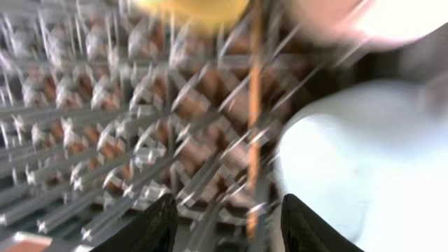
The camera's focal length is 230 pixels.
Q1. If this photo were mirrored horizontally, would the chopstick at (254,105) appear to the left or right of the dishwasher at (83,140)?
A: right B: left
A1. B

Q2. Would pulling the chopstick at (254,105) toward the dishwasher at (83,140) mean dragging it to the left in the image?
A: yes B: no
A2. A

